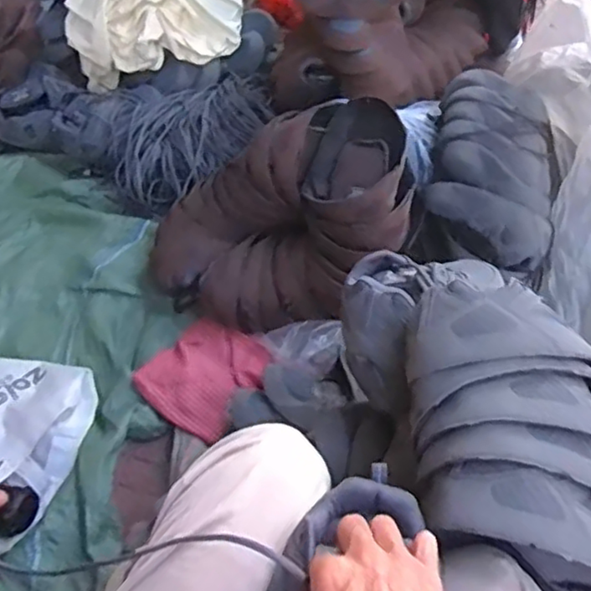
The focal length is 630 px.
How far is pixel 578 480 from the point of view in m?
0.46

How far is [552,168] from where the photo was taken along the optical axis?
3.127 ft

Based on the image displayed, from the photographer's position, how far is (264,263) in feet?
3.25

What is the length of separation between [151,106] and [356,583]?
1.01m

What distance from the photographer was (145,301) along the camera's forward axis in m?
1.04

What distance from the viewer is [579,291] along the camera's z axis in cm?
87.0

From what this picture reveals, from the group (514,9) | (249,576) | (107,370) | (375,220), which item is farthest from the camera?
(514,9)

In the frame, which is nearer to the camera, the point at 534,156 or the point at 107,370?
the point at 534,156

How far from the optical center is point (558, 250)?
903 mm

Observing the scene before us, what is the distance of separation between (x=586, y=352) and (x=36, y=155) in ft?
3.55

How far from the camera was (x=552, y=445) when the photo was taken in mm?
470

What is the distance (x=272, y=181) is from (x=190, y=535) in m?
0.58

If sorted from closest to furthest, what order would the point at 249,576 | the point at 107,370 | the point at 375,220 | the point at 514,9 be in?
the point at 249,576
the point at 375,220
the point at 107,370
the point at 514,9

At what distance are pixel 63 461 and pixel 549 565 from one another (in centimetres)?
64.2

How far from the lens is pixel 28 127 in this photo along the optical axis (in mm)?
1180

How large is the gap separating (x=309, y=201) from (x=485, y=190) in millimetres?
266

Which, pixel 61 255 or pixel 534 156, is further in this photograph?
pixel 61 255

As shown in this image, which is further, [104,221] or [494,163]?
[104,221]

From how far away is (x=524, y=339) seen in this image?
50.0cm

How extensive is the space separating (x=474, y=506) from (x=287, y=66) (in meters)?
0.93

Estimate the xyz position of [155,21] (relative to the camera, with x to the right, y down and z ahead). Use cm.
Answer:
(-26.2, -51.5, 117.0)

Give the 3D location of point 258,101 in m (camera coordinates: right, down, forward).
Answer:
(-0.073, -0.383, 1.227)

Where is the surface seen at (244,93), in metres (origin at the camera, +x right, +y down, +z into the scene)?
(-0.099, -0.401, 1.234)
